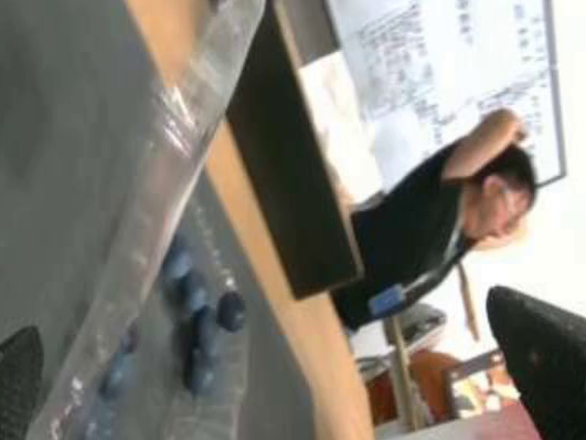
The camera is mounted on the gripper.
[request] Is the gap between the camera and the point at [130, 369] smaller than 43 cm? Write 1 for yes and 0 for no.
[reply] 1
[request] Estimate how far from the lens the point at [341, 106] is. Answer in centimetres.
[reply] 59.9 cm
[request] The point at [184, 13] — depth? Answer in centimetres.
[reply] 50.3 cm
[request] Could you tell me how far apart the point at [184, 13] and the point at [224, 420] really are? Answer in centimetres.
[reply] 30.2 cm
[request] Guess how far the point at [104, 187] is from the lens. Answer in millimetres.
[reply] 269 mm
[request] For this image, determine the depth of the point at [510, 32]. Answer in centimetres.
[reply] 271.1 cm
